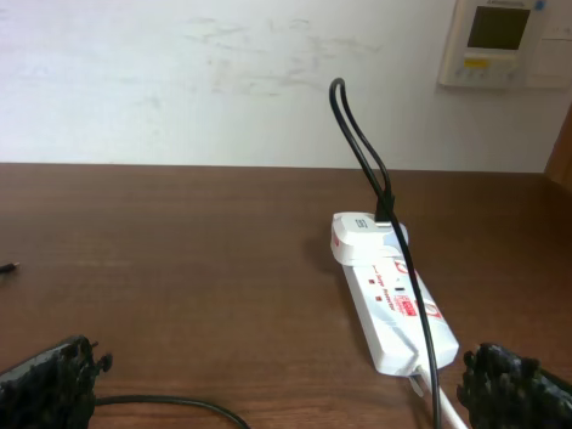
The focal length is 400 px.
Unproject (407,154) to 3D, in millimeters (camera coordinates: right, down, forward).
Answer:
(199, -98, 645)

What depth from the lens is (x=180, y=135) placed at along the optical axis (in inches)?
23.12

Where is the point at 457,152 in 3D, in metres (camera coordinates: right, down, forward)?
(0.284, -0.103, 0.653)

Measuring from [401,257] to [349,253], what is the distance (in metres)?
0.057

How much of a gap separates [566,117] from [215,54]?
56.6cm

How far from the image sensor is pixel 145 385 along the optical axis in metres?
0.275

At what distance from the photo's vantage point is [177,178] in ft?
1.876

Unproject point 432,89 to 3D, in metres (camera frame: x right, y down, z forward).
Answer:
(0.222, -0.189, 0.593)

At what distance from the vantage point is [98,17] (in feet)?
1.633

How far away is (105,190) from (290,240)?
10.42 inches

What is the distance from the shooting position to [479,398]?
91mm

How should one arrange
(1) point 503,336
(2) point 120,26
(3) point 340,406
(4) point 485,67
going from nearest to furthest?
(3) point 340,406
(1) point 503,336
(2) point 120,26
(4) point 485,67

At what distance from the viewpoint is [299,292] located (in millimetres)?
372

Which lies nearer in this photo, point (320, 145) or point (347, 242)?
point (347, 242)

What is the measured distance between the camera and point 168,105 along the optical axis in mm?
562

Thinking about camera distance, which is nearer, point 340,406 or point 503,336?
point 340,406

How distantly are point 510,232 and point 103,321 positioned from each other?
474mm

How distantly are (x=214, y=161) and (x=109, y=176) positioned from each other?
0.152m

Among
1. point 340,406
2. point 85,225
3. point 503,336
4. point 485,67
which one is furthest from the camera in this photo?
point 485,67

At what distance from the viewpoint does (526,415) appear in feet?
0.244

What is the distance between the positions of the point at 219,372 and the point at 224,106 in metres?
0.395

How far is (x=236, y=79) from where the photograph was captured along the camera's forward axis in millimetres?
555

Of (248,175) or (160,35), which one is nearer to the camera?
(160,35)
